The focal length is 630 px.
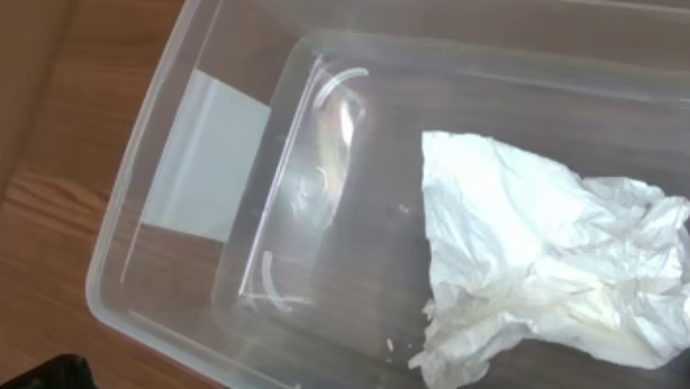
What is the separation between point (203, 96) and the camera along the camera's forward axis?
32.9 centimetres

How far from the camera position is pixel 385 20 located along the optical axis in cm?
31.9

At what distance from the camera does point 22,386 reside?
85 millimetres

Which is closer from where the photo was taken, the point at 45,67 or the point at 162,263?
the point at 162,263

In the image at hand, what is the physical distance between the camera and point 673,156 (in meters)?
0.280

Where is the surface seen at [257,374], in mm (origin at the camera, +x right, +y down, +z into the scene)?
(-35, 73, 265)

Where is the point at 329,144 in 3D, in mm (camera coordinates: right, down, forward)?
(-8, -30, 375)

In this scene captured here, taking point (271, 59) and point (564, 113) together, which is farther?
point (271, 59)

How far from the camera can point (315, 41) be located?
0.377 metres

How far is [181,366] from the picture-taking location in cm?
40.5

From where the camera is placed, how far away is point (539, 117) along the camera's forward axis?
0.317m

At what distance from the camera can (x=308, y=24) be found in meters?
0.360

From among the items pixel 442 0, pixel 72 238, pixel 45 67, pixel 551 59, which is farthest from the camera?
pixel 45 67

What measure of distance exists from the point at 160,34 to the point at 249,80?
163 millimetres

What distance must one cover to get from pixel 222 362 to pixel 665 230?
19.2 centimetres

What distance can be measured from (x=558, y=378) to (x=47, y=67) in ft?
1.520

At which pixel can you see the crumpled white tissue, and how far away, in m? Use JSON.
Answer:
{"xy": [545, 273], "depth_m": 0.268}

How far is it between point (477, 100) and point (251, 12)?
0.424ft

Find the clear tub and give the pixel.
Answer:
(199,107)
